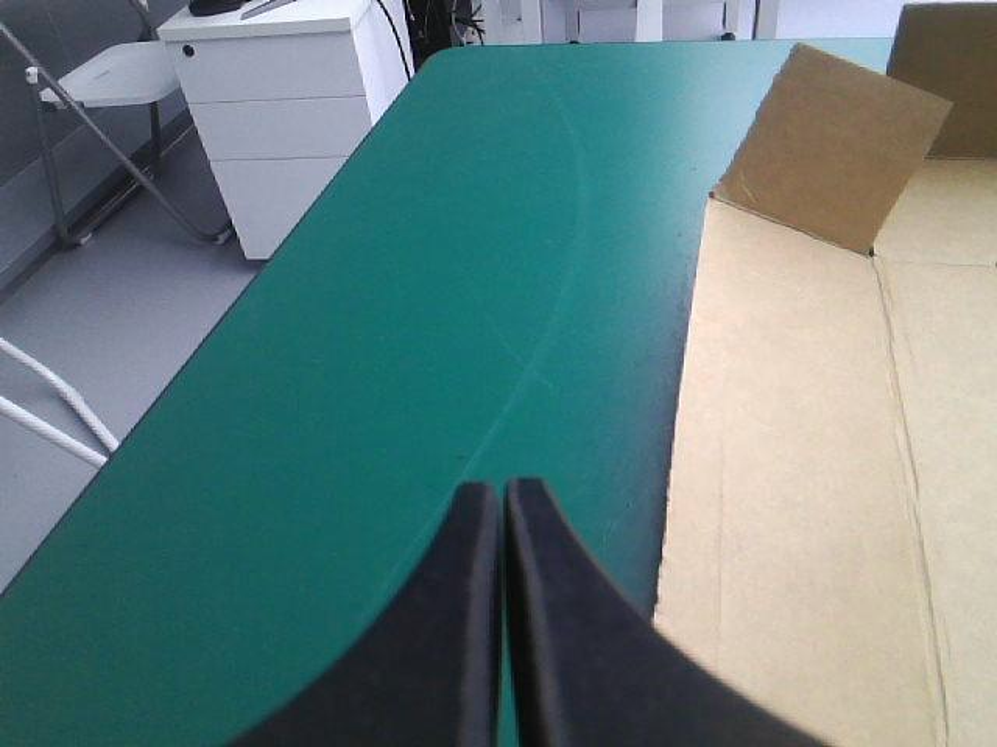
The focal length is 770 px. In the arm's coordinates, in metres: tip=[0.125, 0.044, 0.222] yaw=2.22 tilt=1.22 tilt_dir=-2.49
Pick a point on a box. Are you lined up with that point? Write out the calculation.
Box: at (810, 469)
Where the gripper would land if lowered vertically: below the picture
Offset right in the picture ≈ 0.131 m
Offset up in the picture ≈ 0.140 m
Picture right, in the arm's axes = (cos(yaw), sin(yaw)) = (cos(2.22), sin(2.22)) = (-0.605, 0.797)
Picture up, in the arm's axes = (-sin(yaw), cos(yaw)) = (-0.797, -0.605)
Move = offset right × picture right + offset up × picture up = 0.131 × (-0.605, 0.797) + 0.140 × (-0.797, -0.605) = (-0.191, 0.020) m
Target = tip + move = (0.125, 0.044) + (-0.191, 0.020) = (-0.066, 0.064) m
Length of the move = √((-0.191)² + 0.020²) = 0.192 m
Lined up (within 0.02 m)? 0.192 ≥ 0.02, so no
